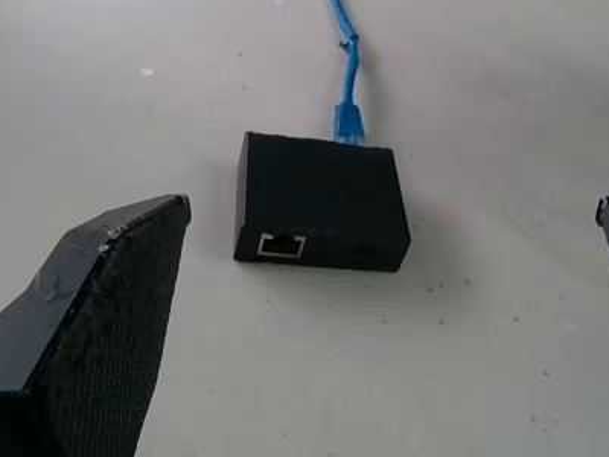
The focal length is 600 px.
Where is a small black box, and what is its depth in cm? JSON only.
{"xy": [320, 203], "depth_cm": 19.5}
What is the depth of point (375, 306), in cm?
19.0
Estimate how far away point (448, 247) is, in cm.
21.6
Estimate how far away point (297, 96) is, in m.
0.26
